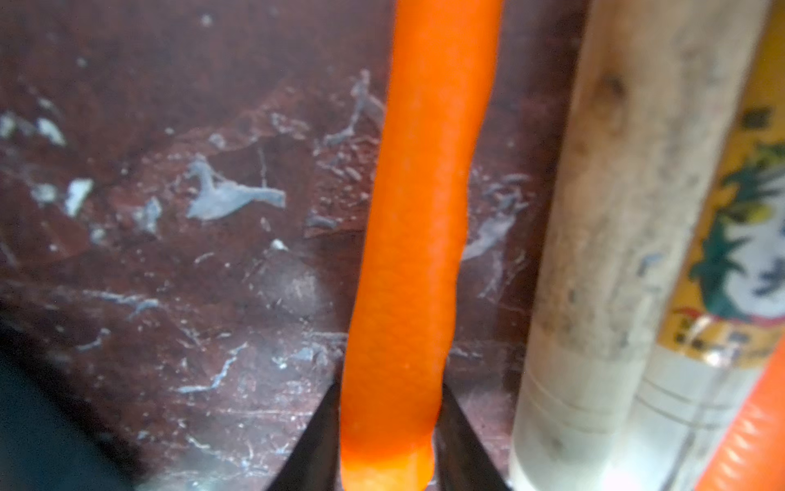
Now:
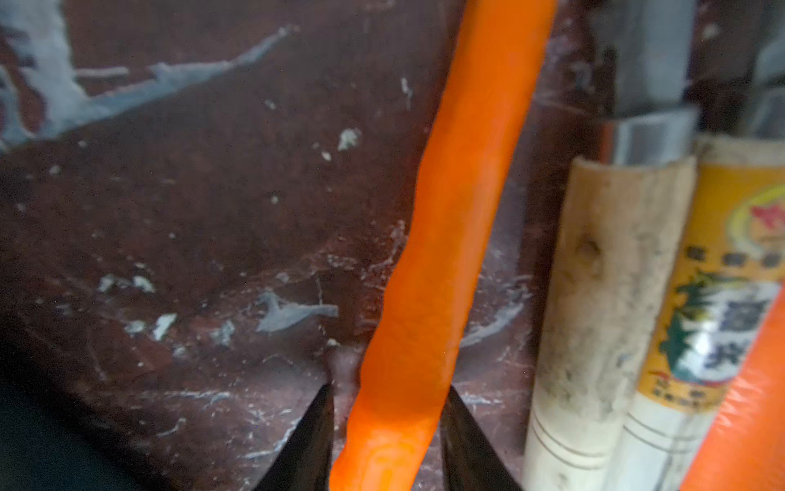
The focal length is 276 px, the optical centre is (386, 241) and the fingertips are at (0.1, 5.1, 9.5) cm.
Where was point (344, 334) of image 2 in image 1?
[293, 235]
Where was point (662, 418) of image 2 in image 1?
[686, 376]
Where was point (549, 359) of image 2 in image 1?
[549, 281]
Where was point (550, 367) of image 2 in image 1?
[549, 291]
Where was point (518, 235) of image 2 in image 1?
[513, 112]
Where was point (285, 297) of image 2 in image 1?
[221, 171]
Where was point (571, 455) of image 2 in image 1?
[569, 411]
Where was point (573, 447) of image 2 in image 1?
[571, 400]
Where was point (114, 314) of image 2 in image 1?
[18, 172]
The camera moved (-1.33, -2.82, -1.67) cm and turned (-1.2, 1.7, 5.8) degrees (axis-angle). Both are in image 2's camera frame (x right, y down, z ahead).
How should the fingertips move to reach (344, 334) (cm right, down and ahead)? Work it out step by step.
Same point in image 1: (293, 235)
Lens distortion: small
Corrected for the turn = (293, 235) rotated by (1.2, -1.7, -5.8) degrees = (283, 239)
Shift in y = 239 − 334 = -95 px
Pixels from centre = 239 − 241 = -2 px
Depth = (focal length × move down − pixels from centre × move ahead) ÷ shift = (276 × (-2.82) − (-2) × (-1.67)) ÷ (-95) = (-778.32 − 3.34) ÷ (-95) = -781.66 ÷ (-95) = 8.2 cm
Right of the camera ≈ -1.2 cm
Down from the camera ≈ 2.6 cm
From the fingertips = (right, down, depth) − fingertips = (-1.2, 2.6, 8.2) − (0.1, 5.1, 9.5) = (-1.3, -2.5, -1.3) cm
Would closing now pinch that exact spot? no
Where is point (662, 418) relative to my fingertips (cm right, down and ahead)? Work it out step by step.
Same point in image 1: (686, 376)
Lens distortion: small
Corrected for the turn = (686, 376) rotated by (1.2, -1.7, -5.8) degrees = (677, 336)
Shift in y = 336 − 418 = -82 px
Pixels from centre = 336 − 241 = 95 px
Depth = (focal length × move down − pixels from centre × move ahead) ÷ shift = (276 × (-2.82) − 95 × (-1.67)) ÷ (-82) = (-778.32 − (-158.65)) ÷ (-82) = -619.67 ÷ (-82) = 7.6 cm
Right of the camera ≈ 7.7 cm
Down from the camera ≈ 4.5 cm
From the fingertips = (right, down, depth) − fingertips = (7.7, 4.5, 7.6) − (0.1, 5.1, 9.5) = (7.6, -0.6, -1.9) cm
Would closing now pinch that exact spot? no
